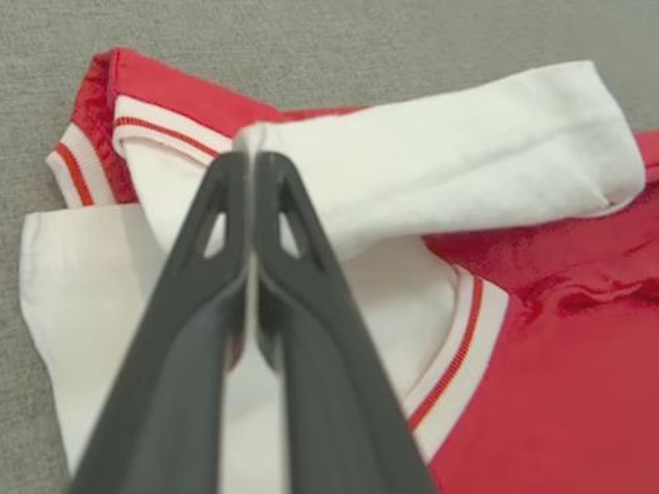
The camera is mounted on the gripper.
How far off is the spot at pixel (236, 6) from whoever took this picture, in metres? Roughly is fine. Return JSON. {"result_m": 0.29}
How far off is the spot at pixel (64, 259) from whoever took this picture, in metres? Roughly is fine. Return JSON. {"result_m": 0.18}
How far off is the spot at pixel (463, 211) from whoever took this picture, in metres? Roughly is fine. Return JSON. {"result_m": 0.17}
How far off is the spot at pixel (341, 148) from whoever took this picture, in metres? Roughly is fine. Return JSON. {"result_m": 0.16}
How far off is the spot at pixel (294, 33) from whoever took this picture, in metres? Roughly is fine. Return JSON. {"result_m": 0.29}
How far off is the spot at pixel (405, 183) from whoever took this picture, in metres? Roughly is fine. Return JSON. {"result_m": 0.16}
